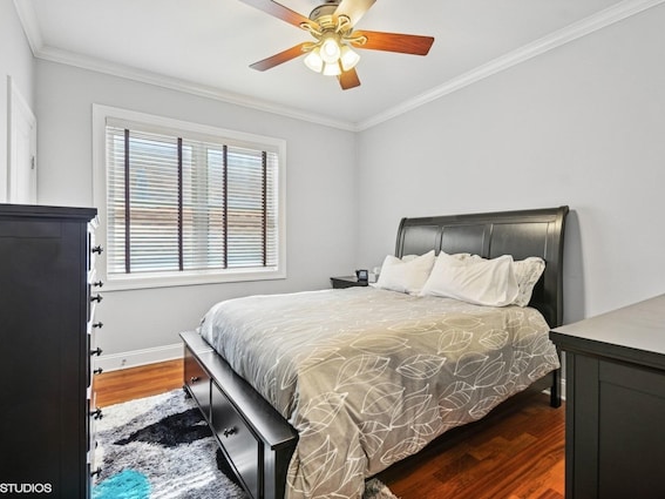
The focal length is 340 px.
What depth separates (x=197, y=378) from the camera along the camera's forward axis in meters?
2.29

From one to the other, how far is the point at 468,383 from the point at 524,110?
2357 millimetres

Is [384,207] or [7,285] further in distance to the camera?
[384,207]

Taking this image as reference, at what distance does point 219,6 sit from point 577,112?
8.83ft

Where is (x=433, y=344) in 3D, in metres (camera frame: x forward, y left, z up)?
(1.79, -0.52, -0.49)

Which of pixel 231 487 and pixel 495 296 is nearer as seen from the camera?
pixel 231 487

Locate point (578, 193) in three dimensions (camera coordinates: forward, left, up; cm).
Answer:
(261, -185, 42)

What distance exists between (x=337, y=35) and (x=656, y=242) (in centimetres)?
243

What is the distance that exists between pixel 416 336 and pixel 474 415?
57 cm

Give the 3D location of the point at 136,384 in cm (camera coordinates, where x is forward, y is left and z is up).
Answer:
(286, 163, -112)

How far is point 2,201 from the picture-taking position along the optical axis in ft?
6.55

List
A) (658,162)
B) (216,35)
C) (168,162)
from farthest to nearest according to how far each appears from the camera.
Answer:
1. (168,162)
2. (216,35)
3. (658,162)

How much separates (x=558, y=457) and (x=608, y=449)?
4.50ft

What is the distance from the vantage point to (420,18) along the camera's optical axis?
8.03 ft

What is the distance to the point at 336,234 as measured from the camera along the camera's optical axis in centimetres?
461

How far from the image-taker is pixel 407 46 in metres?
2.20

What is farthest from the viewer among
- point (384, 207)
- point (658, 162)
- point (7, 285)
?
point (384, 207)

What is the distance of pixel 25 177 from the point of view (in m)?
2.52

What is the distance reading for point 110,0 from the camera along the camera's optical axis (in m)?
2.28

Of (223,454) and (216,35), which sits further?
(216,35)

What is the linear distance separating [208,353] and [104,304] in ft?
5.02

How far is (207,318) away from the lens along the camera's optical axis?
2545 mm

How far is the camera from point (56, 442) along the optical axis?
3.54 feet
